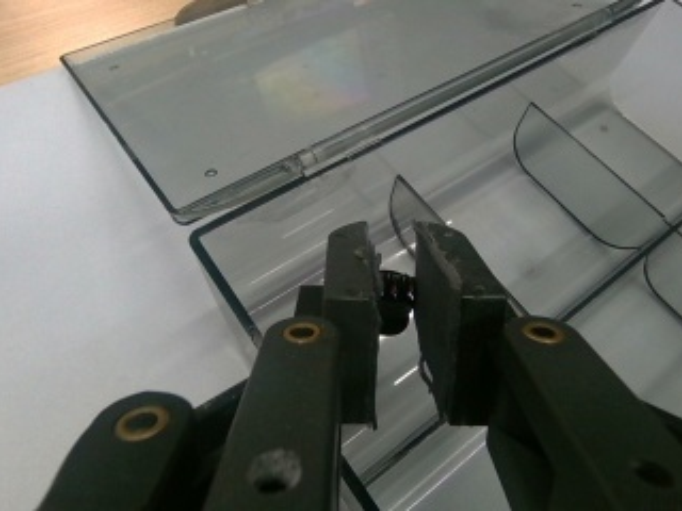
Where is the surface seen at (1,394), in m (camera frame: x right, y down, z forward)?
(-0.091, 0.038, 0.124)

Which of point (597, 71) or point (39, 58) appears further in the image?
point (39, 58)

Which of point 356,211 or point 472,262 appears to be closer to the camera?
point 472,262

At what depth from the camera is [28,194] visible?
0.506 ft

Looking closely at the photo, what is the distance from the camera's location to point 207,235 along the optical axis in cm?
10.2

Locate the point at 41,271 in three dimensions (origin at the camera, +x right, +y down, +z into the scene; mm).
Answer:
(-92, 5, 142)

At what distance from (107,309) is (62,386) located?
0.024 meters

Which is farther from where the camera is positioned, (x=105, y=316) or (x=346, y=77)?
(x=346, y=77)

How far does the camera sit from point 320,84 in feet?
0.606

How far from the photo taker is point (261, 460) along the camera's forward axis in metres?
0.048

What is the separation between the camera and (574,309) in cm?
14.4

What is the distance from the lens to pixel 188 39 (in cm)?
19.6

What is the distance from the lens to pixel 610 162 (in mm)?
179

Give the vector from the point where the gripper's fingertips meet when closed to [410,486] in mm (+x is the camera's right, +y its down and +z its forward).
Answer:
(6, 55, 3)

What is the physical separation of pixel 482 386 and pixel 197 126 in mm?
139

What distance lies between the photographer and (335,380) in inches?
2.41

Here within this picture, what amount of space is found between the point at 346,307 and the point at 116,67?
158 millimetres

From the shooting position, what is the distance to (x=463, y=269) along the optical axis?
82 millimetres

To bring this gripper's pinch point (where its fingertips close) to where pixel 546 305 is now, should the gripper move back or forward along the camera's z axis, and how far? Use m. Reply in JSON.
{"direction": "forward", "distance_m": 0.034}

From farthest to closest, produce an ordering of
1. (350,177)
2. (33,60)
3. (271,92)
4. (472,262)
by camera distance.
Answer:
(33,60) > (271,92) > (350,177) > (472,262)

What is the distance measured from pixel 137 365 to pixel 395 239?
8.6 centimetres

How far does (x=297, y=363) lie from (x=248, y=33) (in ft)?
0.592

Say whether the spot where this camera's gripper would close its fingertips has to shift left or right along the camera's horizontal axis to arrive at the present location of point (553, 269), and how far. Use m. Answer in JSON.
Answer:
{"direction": "right", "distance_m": 0.060}

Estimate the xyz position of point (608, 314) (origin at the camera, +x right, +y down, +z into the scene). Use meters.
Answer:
(0.086, 0.019, 0.147)

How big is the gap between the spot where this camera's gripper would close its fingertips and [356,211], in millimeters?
33

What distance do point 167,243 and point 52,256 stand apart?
0.114 feet

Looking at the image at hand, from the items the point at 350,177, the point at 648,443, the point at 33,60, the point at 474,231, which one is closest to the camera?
the point at 648,443
